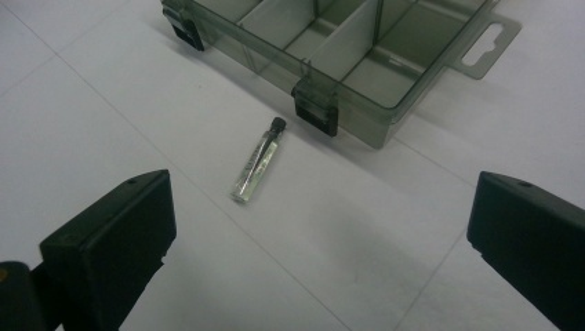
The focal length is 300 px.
**Question:** how far away is the point at [175, 40] from the camera in this shot
Options: 5.5 in | 8.9 in
**Answer:** 8.9 in

**Question:** What distance is the box seen at [330, 42] from the camera at?
Options: 3.3 in | 5.9 in | 1.9 in | 1.1 in
**Answer:** 5.9 in

**Question:** Which is nearer to us in this shot, the point at [104, 163] or the point at [435, 191]?
Options: the point at [435, 191] | the point at [104, 163]
**Answer:** the point at [435, 191]

**Question:** Which one's further back, the vial seen at [257, 162] or the point at [159, 175]?
Options: the point at [159, 175] | the vial seen at [257, 162]
**Answer:** the vial seen at [257, 162]

**Question:** What's the camera depth reading for the point at [295, 48]?
Options: 55.8 in | 8.0 in | 15.3 in | 29.2 in
**Answer:** 8.0 in

**Question:** Give me the range from the camera to the point at [566, 226].
Options: 2.5 in | 0.9 in | 1.5 in
**Answer:** 2.5 in

**Question:** the point at [507, 207] further than 5.4 in from cam
Options: Yes | No
**Answer:** No

